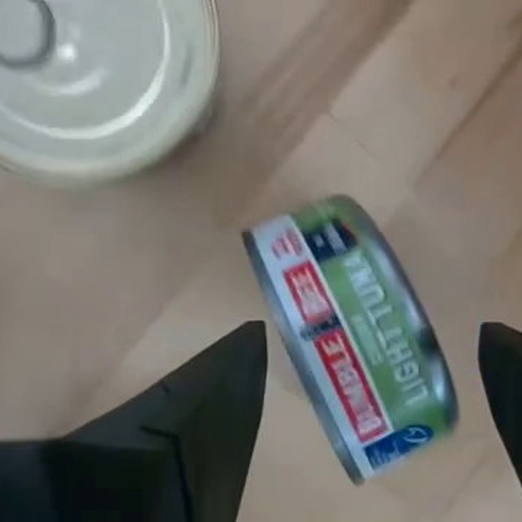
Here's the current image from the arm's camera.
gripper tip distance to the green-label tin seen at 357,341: 0.2 in
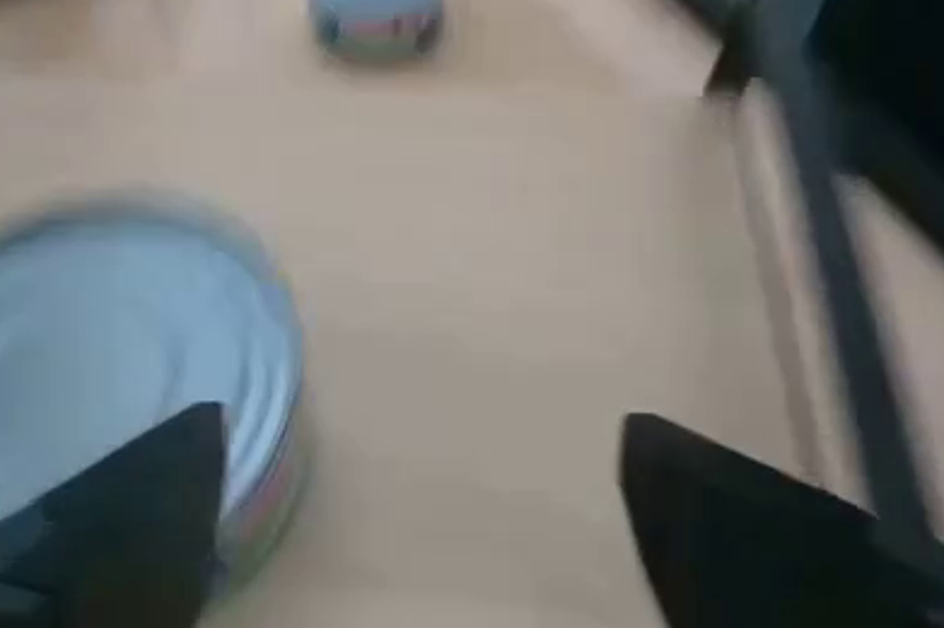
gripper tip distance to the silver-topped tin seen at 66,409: 2.7 in
